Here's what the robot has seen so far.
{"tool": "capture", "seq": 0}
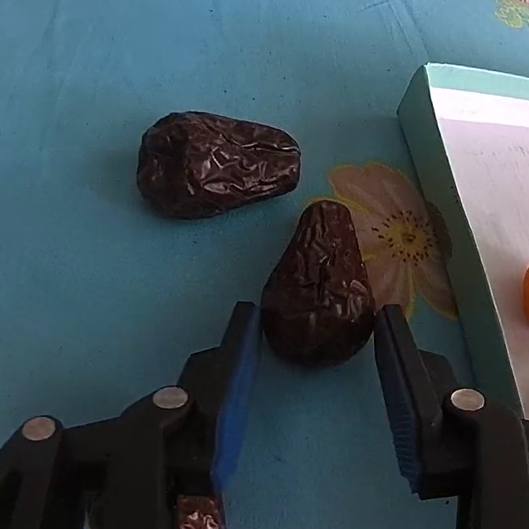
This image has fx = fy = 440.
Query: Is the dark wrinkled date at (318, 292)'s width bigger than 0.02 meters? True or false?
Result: true
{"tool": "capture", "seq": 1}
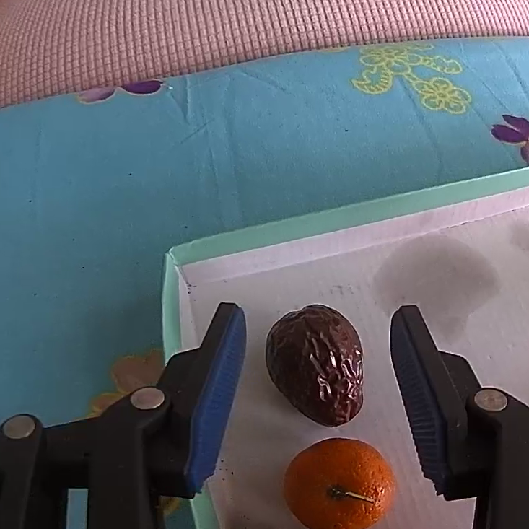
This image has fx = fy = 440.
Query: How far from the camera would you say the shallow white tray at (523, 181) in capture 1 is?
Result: 0.203 meters
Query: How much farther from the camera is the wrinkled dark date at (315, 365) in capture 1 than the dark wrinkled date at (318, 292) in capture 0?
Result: 0.025 meters
